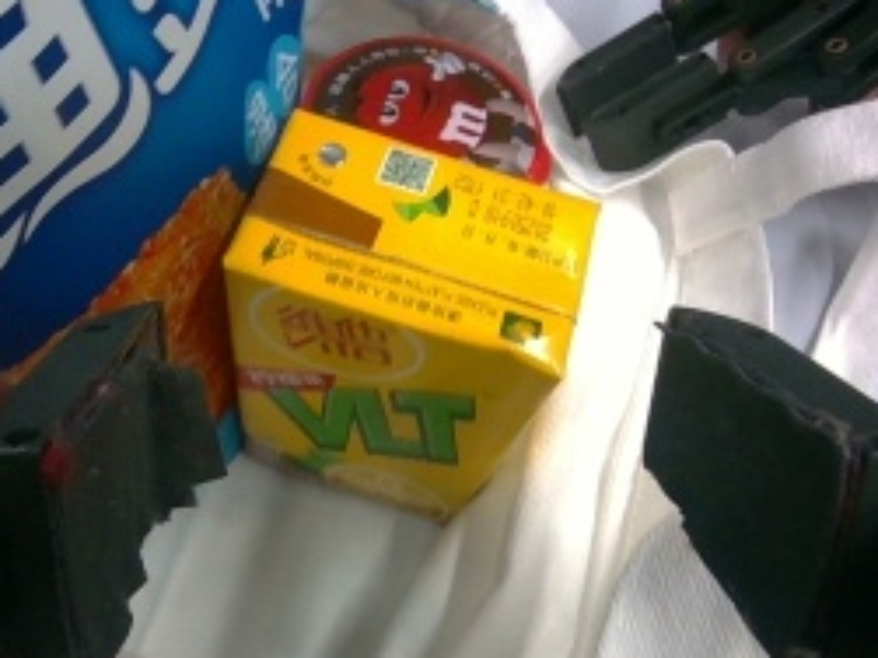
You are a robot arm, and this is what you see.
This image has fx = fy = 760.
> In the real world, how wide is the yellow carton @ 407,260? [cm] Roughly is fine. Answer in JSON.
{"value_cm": 6}
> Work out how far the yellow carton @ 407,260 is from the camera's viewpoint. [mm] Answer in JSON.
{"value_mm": 138}
